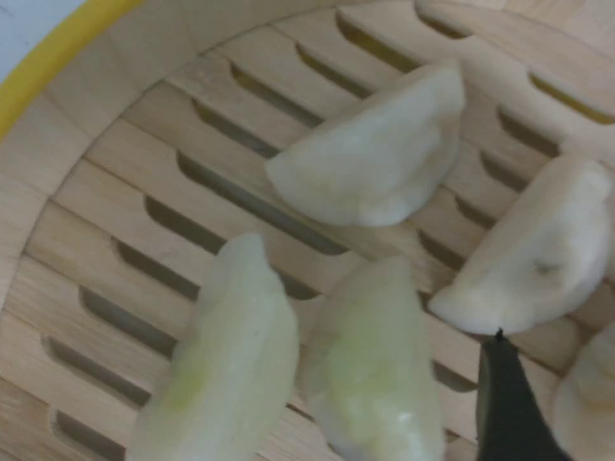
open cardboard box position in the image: Not found.
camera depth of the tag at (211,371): Not in this picture.
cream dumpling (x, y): (603,391)
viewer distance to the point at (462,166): 15 centimeters.
